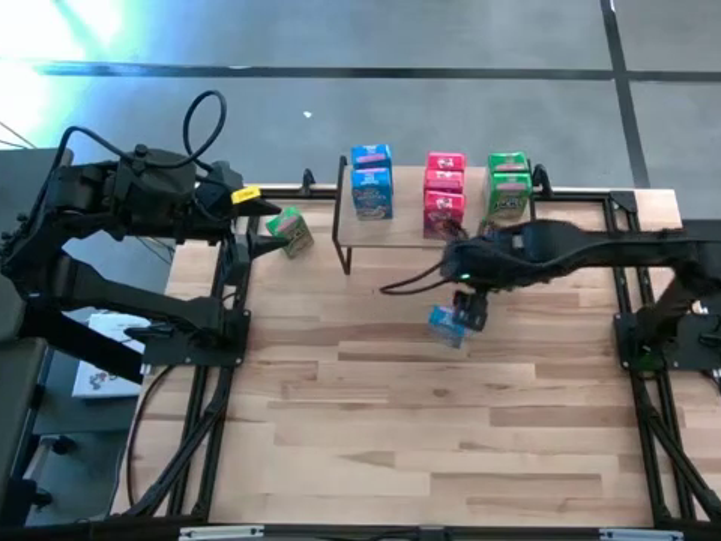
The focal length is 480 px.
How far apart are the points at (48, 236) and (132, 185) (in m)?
0.161
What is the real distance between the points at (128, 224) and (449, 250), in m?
0.405
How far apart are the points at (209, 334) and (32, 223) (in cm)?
37.5
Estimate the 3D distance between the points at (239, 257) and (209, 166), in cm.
12.1
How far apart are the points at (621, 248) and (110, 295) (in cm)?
78.0
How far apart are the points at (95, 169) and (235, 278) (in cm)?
20.0
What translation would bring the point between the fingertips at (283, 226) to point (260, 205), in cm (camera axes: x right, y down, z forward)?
-2.9, -3.0, -1.3
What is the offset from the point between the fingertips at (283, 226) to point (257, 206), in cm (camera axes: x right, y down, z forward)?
-3.4, -2.8, -1.2
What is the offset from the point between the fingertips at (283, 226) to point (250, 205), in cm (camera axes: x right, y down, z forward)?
-4.3, -2.9, -1.8
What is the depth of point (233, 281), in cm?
62.0
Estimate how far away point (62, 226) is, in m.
0.531
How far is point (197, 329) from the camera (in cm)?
88.8
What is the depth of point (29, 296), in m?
0.670
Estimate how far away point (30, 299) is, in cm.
67.4
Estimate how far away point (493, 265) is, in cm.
65.6
